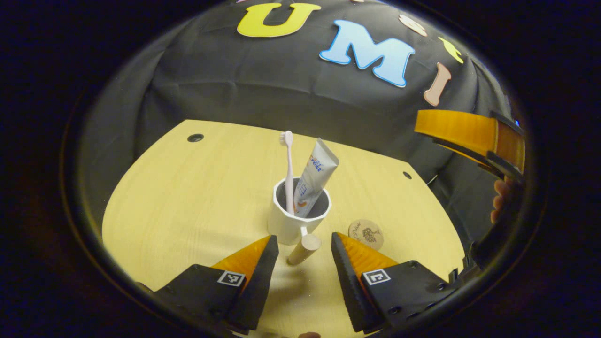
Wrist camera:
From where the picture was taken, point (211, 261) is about 18 cm away.
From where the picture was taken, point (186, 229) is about 20 cm away.
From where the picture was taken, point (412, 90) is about 44 cm away.
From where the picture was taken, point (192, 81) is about 42 cm away.
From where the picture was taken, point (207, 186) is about 30 cm away.
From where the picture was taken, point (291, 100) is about 54 cm away.
